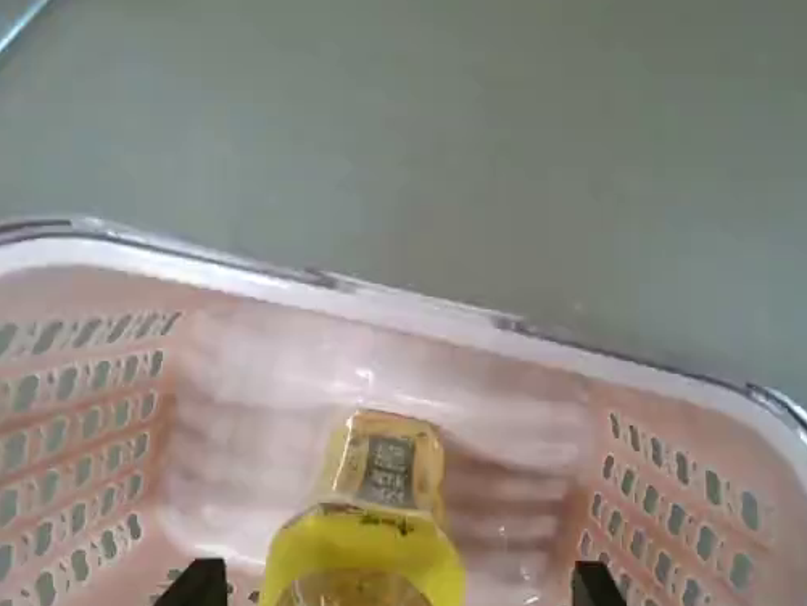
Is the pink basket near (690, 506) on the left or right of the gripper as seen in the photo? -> The lateral correction needed for the pink basket near (690, 506) is to the right.
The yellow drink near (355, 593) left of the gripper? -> yes
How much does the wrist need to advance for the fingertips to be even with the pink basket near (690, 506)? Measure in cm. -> The remaining forward travel before the fingers are even with the pink basket near (690, 506) is 9.6 cm.
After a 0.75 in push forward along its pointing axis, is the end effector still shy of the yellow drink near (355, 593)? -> no
